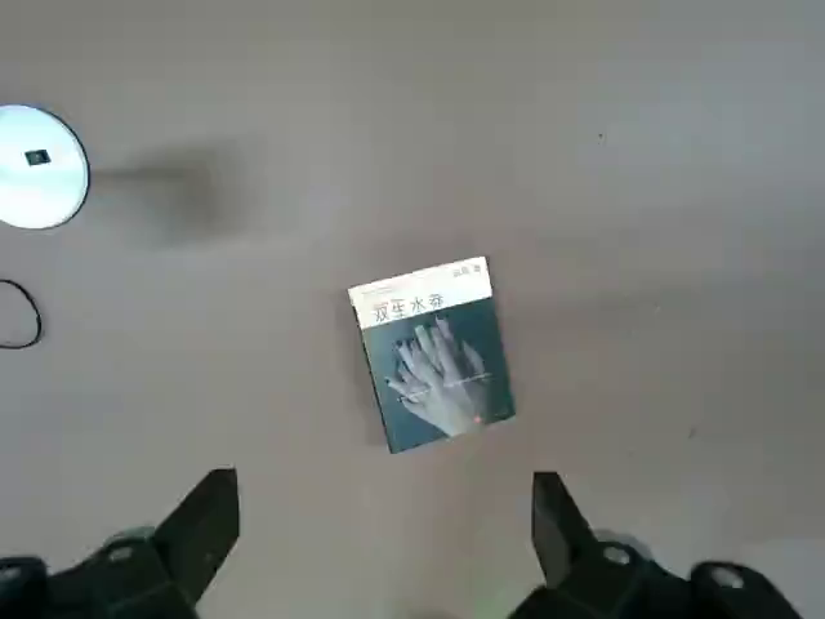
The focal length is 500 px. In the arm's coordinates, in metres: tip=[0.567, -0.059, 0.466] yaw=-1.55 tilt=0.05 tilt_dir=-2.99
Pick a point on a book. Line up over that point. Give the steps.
Book: pixel (428, 321)
Where the gripper would land: (411, 295)
Gap right in the picture: about 0.019 m
Gap up in the picture: about -0.031 m
Picture right, in the arm's axes = (cos(yaw), sin(yaw)) = (cos(-1.55), sin(-1.55)) = (0.021, -1.000)
Picture up, in the arm's axes = (-sin(yaw), cos(yaw)) = (1.000, 0.021)
Move = gap right * picture right + gap up * picture up = 0.019 * (0.021, -1.000) + (-0.031) * (1.000, 0.021) = (-0.031, -0.020) m
New position = tip + move = (0.567, -0.059) + (-0.031, -0.020) = (0.536, -0.079) m
Length of the move = sqrt((-0.031)^2 + (-0.020)^2) = 0.037 m
Lined up to begin with (within 0.02 m)? 0.037 >= 0.02, so no
